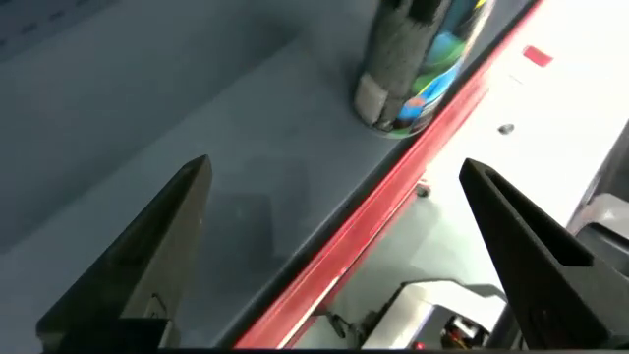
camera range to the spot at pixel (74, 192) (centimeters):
22
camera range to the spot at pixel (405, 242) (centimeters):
119
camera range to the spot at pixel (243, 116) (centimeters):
26
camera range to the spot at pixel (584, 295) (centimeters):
7
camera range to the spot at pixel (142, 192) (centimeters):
23
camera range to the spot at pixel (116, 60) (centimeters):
28
